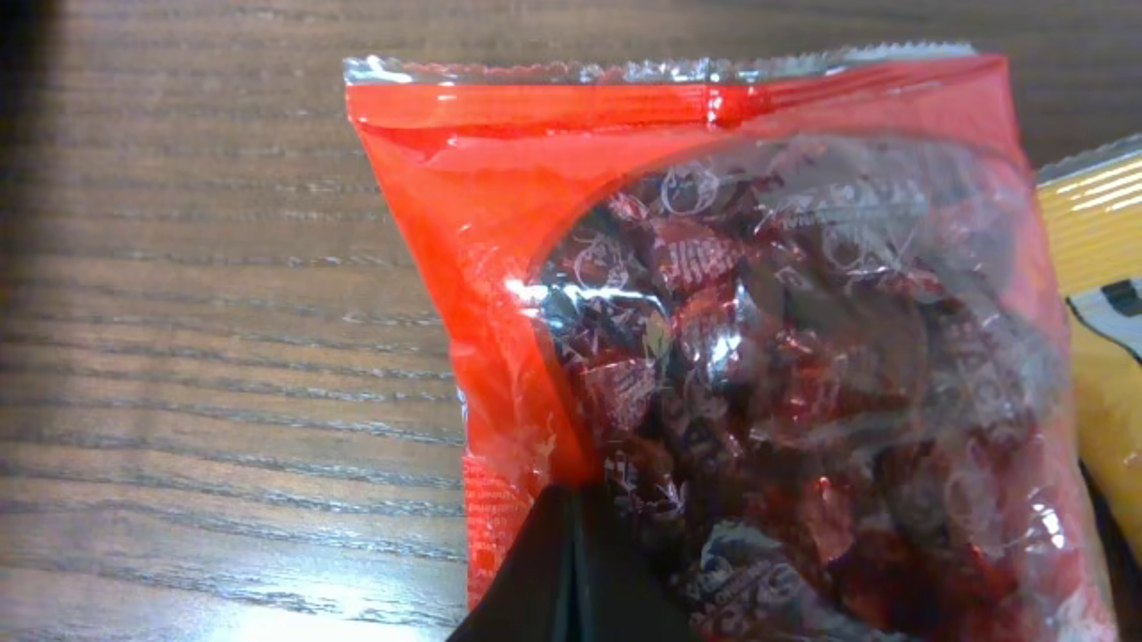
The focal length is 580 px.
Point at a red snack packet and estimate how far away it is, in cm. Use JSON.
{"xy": [727, 243], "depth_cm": 8.1}
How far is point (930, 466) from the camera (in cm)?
7.6
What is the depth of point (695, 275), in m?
0.080
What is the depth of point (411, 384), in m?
0.114
